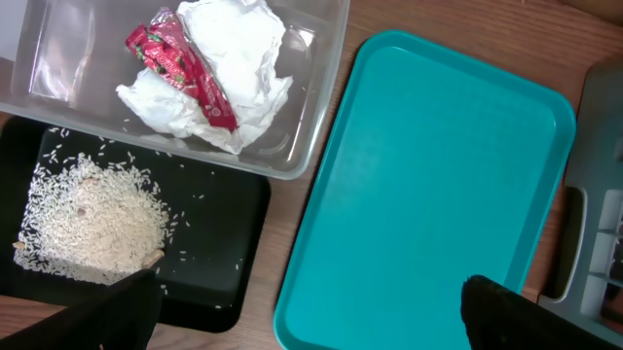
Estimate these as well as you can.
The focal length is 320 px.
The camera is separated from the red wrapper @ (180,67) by thirty-three centimetres.
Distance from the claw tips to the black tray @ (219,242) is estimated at thirty centimetres.
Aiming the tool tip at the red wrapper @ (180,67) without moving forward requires fourteen centimetres to the left and three centimetres up.
